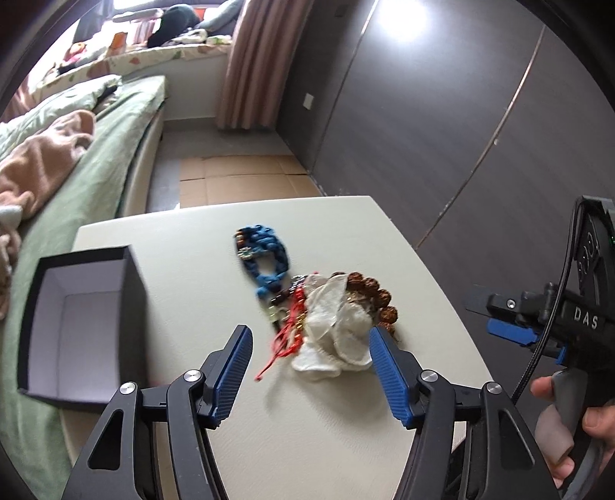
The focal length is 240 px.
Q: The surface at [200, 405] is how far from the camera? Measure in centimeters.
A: Approx. 6.1 centimeters
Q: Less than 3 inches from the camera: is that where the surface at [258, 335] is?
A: No
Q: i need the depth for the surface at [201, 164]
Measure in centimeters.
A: Approx. 107.9 centimeters
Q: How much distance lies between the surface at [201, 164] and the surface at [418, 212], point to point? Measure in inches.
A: Approx. 41.9 inches
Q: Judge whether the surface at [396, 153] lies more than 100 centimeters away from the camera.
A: No
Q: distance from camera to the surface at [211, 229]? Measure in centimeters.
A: Approx. 24.7 centimeters
